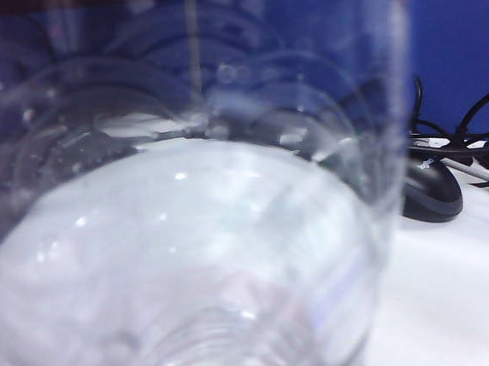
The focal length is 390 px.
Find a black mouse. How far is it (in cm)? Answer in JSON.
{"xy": [433, 200], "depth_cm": 26.4}
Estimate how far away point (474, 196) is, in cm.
30.0
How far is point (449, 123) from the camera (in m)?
0.46
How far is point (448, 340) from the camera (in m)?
0.19
